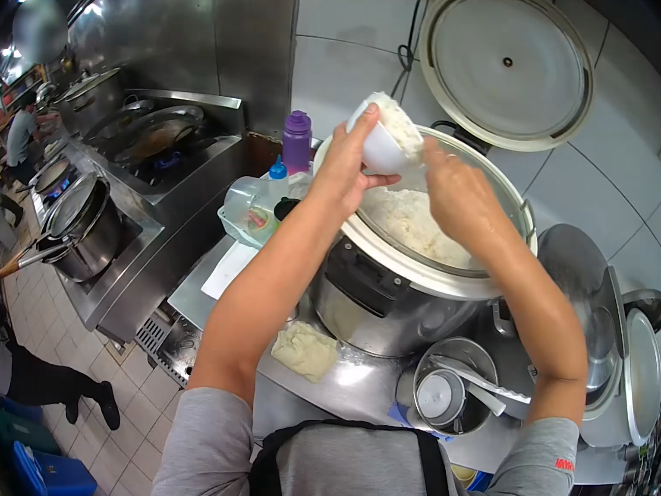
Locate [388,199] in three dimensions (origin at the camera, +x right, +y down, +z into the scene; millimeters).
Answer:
(107, -89, 475)

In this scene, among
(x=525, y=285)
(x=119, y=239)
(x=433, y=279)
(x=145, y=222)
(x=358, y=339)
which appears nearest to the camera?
(x=525, y=285)

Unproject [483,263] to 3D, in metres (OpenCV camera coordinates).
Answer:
(0.142, 0.012, 0.217)

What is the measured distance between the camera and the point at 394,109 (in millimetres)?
268

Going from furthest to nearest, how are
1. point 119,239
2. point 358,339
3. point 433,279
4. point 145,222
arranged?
1. point 145,222
2. point 119,239
3. point 358,339
4. point 433,279

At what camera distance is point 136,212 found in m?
0.757

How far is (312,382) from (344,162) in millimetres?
428

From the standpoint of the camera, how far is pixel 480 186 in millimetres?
216

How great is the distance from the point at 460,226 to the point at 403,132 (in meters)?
0.125

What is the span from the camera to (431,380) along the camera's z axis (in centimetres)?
44.3

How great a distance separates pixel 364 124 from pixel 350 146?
0.098 feet

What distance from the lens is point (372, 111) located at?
25.5cm

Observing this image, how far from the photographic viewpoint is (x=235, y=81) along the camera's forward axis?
746 mm

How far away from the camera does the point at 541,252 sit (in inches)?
15.69

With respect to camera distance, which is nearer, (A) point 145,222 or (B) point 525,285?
(B) point 525,285

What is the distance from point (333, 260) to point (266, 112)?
743 mm

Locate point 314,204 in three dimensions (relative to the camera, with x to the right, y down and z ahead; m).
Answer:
(-0.015, -0.042, 0.256)

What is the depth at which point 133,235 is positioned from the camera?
2.321 feet

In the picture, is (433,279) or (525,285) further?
(433,279)

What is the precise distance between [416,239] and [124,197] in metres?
1.021

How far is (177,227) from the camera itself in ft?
2.583

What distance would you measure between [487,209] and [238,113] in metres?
0.895

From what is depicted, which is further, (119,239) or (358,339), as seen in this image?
(119,239)
